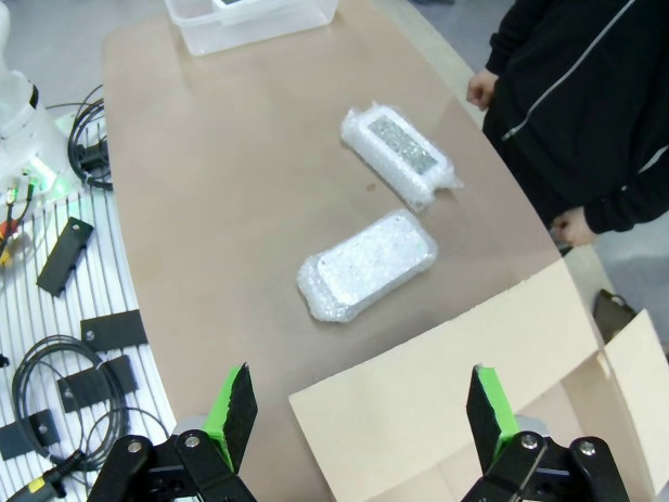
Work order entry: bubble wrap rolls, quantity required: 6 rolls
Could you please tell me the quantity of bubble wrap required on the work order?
6 rolls
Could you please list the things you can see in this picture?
I can see two bubble-wrapped items, an open cardboard box, a clear plastic container, black cables, a gripper with green-edged fingers, part of a white machine and a person in dark clothing.
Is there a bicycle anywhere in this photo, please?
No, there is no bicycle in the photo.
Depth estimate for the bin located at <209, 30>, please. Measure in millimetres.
587 mm, roughly.
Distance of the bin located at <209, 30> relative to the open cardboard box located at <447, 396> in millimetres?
The distance is about 658 mm.
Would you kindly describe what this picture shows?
A two-fingered gripper is held above a brown work surface with bubble-wrapped items and an open box on it, while a person in dark clothing stands to the right.
